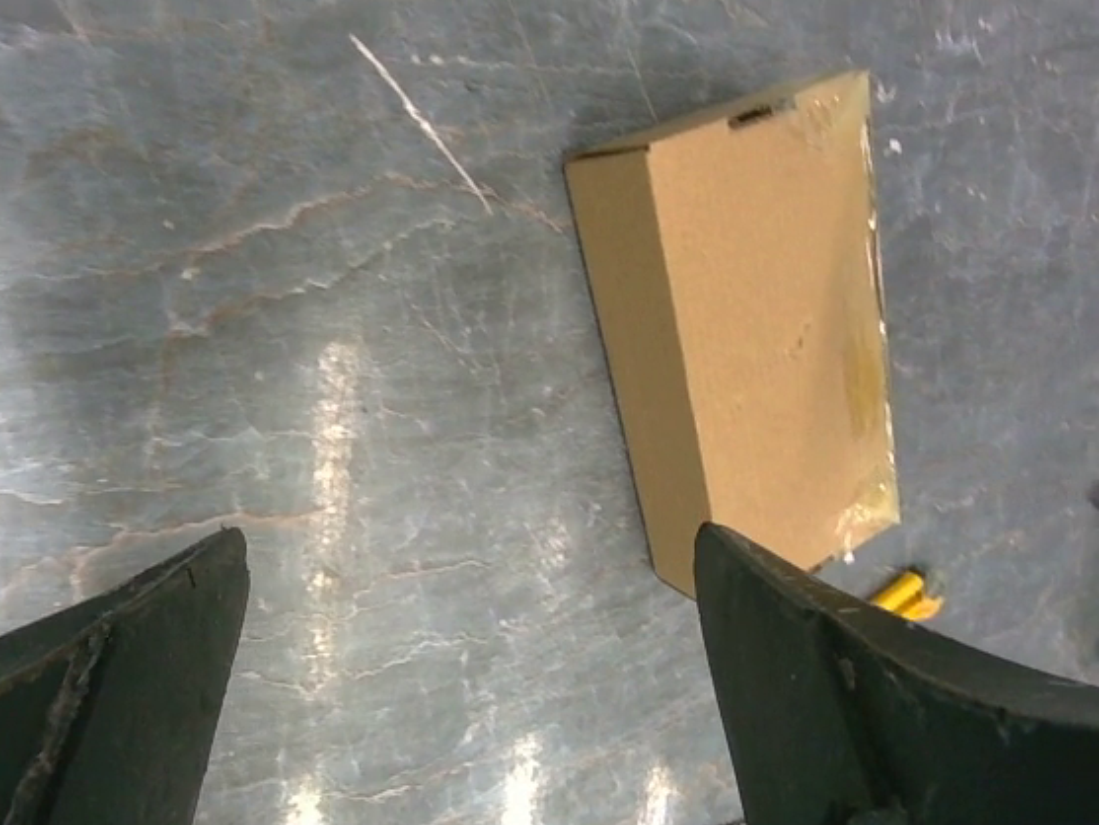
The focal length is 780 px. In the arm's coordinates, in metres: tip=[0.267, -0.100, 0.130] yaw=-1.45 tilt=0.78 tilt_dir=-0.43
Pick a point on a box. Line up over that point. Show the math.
Box: at (725, 220)
Spot straight below the gripper: (303, 436)
Error right in the picture: about 0.125 m
Error up in the picture: about 0.068 m
Picture right, in the arm's axes = (cos(yaw), sin(yaw)) = (cos(-1.45), sin(-1.45)) = (0.121, -0.993)
Picture up, in the arm's axes = (-sin(yaw), cos(yaw)) = (0.993, 0.121)
Move = error right * picture right + error up * picture up = 0.125 * (0.121, -0.993) + 0.068 * (0.993, 0.121) = (0.083, -0.116) m
Goal = tip + move = (0.267, -0.100) + (0.083, -0.116) = (0.350, -0.216) m
Length of the move = sqrt(0.083^2 + (-0.116)^2) = 0.143 m
Lined up already (within 0.02 m)? 0.143 >= 0.02, so no
